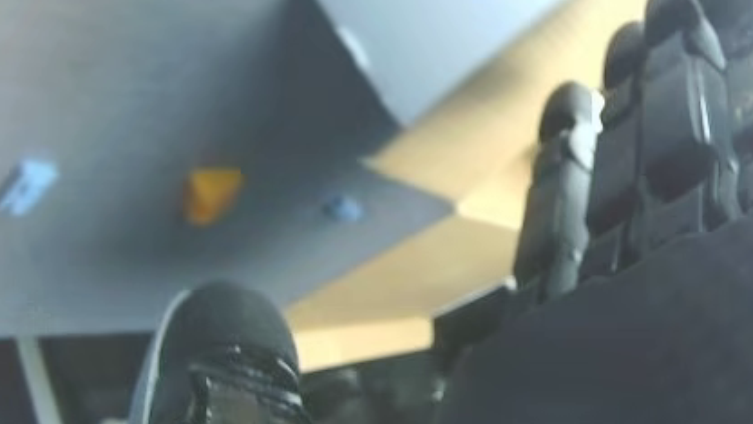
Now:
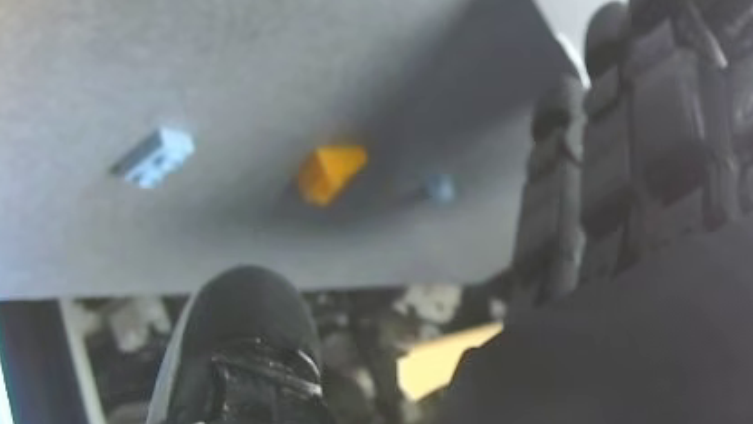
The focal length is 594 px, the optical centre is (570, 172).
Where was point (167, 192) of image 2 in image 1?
[44, 222]
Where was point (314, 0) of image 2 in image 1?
[123, 28]
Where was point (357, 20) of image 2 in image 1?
[174, 44]
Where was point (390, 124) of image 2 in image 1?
[255, 143]
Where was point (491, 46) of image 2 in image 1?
[328, 58]
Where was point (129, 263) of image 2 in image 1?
[40, 299]
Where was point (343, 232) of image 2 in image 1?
[256, 260]
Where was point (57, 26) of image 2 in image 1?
out of view
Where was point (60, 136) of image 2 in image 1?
out of view
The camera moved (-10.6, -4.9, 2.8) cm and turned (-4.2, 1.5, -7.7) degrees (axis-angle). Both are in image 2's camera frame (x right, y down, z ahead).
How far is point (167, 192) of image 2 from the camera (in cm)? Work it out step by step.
In image 1: (44, 222)
Lens distortion: small
Without the rotation = (44, 222) rotated by (4.2, -1.5, 7.7) degrees = (16, 105)
Disparity in x = 16 − 167 = -151 px
Pixels from centre = 16 − 570 = -554 px
Depth = (focal length × move right − pixels from centre × move ahead) ÷ disparity = (594 × (-10.6) − (-554) × 2.8) ÷ (-151) = (-6296.4 − (-1551.2)) ÷ (-151) = -4745.2 ÷ (-151) = 31.4 cm
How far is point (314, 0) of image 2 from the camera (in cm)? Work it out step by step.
In image 1: (123, 28)
Lens distortion: small
Without the rotation = (123, 28) rotated by (4.2, -1.5, 7.7) degrees = (114, -85)
Disparity in x = 114 − 314 = -200 px
Pixels from centre = 114 − 570 = -456 px
Depth = (focal length × move right − pixels from centre × move ahead) ÷ disparity = (594 × (-10.6) − (-456) × 2.8) ÷ (-200) = (-6296.4 − (-1276.8)) ÷ (-200) = -5019.6 ÷ (-200) = 25.1 cm
